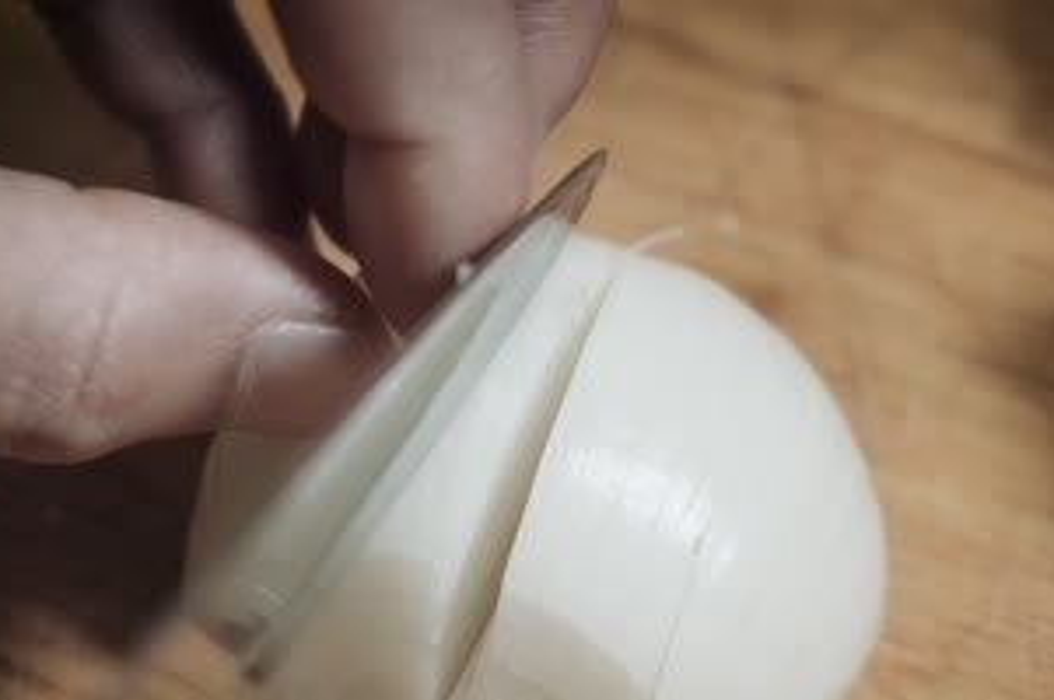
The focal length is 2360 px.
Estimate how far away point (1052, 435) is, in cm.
31.4
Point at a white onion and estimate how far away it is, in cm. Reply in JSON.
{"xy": [600, 551], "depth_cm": 25.3}
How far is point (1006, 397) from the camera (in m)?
0.317
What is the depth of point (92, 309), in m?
0.234
